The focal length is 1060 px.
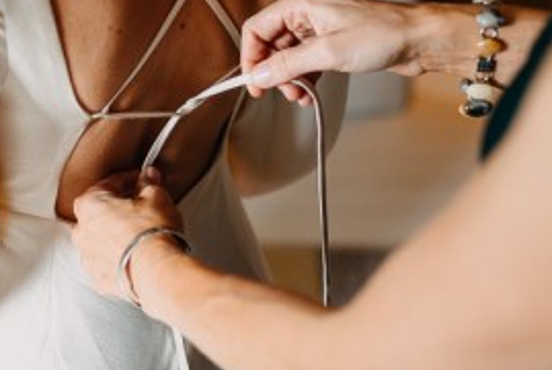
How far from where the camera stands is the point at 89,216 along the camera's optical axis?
758 millimetres

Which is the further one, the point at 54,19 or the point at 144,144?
the point at 144,144

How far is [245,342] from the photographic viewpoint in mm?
571

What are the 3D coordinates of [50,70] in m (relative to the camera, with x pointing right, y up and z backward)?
(-0.15, 0.08, -0.70)

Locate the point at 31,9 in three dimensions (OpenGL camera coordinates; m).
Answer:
(-0.16, 0.11, -0.66)

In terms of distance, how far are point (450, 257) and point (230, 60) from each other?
1.46 ft

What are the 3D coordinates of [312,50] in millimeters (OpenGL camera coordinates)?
(28, 104, -821)

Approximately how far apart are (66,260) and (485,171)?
0.48 m

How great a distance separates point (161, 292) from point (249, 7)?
28 cm

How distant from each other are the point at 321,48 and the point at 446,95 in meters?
2.04

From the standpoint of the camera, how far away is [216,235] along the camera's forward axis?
0.94 metres

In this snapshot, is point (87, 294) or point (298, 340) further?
point (87, 294)

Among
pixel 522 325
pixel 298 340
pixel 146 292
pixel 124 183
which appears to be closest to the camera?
pixel 522 325

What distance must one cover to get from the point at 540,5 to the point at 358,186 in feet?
4.51

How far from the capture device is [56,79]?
704 millimetres

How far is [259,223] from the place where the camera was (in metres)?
2.33

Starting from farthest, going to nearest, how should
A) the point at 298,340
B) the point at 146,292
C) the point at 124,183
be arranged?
the point at 124,183
the point at 146,292
the point at 298,340

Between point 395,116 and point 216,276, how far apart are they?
2.14 meters

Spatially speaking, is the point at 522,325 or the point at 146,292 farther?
the point at 146,292

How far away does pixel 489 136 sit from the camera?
0.59 metres

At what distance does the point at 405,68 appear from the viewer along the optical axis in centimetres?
91

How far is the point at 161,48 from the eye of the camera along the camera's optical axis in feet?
2.54

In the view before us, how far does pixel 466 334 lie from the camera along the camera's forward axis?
438 millimetres
